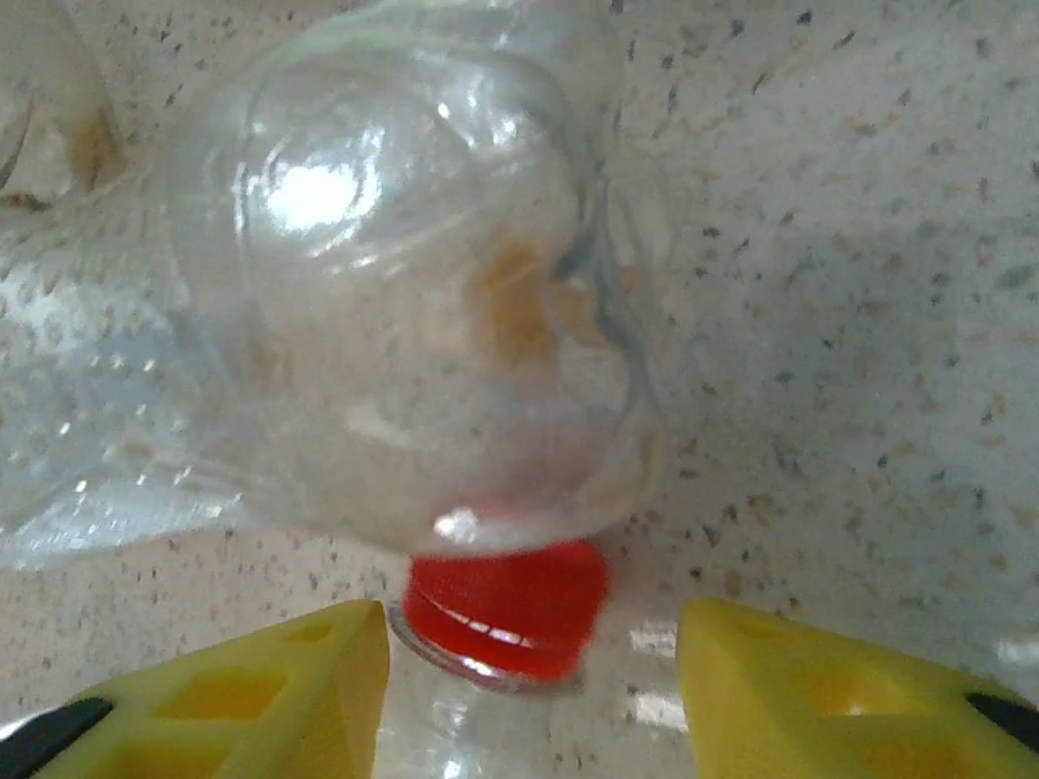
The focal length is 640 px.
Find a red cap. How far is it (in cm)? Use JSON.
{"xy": [517, 615], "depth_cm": 9.2}
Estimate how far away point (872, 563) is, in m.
0.091
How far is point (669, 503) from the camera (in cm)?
10.3
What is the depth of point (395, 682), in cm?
13.2
